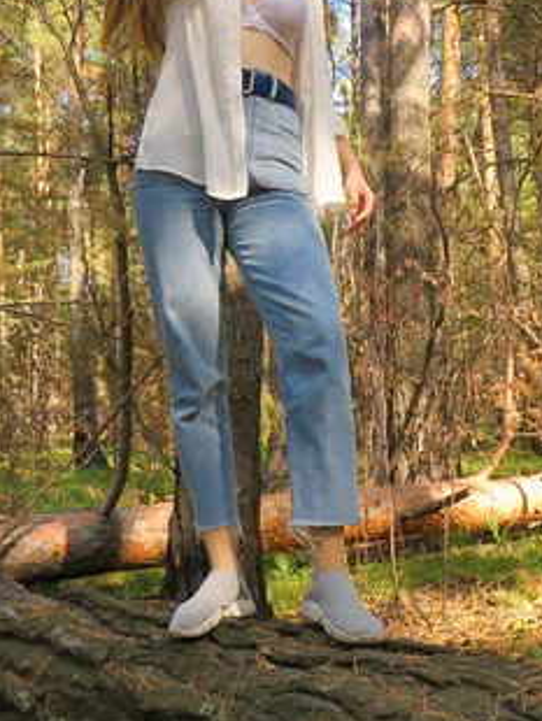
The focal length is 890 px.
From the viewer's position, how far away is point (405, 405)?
5569 millimetres

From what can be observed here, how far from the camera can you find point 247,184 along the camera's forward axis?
2.30 meters

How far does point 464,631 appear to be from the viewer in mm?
4017

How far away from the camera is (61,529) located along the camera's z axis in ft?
17.0

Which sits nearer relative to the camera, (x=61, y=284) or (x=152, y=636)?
(x=152, y=636)

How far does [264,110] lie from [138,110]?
4.25 feet

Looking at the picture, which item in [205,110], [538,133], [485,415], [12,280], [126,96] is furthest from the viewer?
[12,280]

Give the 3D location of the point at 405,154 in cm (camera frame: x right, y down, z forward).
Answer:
(90, -138, 588)

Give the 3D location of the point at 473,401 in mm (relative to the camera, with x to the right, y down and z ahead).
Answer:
(1229, 246, 5343)

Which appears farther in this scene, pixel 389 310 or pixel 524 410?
pixel 524 410

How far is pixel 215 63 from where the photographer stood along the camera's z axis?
229 centimetres

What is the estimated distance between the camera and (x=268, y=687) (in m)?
1.99

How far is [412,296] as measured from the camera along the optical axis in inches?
227

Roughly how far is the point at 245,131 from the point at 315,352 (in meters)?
0.61

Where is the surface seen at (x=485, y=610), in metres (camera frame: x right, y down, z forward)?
(1.05, 1.23, 4.34)

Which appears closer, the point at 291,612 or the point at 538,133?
the point at 291,612

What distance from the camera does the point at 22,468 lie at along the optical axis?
32.1ft

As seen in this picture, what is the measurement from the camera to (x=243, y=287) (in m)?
3.36

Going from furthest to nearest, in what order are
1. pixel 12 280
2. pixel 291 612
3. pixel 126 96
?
pixel 12 280 → pixel 291 612 → pixel 126 96

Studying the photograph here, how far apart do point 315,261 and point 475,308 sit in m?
3.53

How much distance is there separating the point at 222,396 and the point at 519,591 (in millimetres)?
2798

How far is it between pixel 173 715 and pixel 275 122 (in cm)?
150

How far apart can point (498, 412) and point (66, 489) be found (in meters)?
5.98
